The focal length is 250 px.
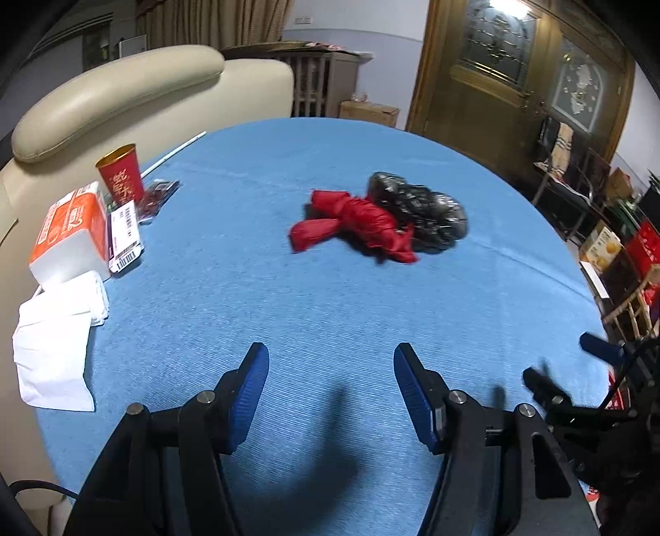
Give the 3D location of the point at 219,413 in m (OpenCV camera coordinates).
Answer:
(-0.035, 0.041, 0.068)

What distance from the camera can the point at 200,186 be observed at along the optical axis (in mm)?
311

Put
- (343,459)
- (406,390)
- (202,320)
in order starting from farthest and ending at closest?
1. (202,320)
2. (343,459)
3. (406,390)

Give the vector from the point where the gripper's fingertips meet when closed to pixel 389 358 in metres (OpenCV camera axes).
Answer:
(0.045, 0.021, 0.046)

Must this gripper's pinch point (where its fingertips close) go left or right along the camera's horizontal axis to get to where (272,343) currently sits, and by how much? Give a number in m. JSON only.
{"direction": "left", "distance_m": 0.040}

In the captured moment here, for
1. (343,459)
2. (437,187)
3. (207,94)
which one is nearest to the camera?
(343,459)

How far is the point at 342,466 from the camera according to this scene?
0.413ft

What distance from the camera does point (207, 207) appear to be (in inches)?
10.93

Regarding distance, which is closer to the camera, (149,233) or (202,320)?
(202,320)

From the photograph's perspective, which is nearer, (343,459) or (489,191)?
(343,459)

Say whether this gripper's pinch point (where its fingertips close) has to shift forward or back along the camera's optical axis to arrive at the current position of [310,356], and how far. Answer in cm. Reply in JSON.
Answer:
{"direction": "forward", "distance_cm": 4.3}

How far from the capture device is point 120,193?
24.9 cm

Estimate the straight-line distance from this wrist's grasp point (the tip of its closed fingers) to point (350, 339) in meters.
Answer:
0.06

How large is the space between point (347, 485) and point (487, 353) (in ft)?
0.51

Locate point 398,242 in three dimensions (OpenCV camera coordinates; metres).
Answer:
(0.063, -0.036, 0.221)

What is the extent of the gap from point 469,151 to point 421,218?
253.4cm

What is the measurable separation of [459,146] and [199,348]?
2.72 metres

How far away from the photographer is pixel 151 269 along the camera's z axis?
21.0cm

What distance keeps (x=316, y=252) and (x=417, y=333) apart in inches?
4.67

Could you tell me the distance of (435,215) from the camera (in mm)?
240

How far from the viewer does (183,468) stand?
0.139 ft

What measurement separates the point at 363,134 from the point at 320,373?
51.8 cm

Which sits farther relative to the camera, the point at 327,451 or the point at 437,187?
the point at 437,187

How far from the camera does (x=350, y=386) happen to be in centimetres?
16.1

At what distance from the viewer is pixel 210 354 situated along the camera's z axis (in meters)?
0.17

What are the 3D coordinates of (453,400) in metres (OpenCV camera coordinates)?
(0.042, 0.039, 0.071)

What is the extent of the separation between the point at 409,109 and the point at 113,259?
101.90 inches
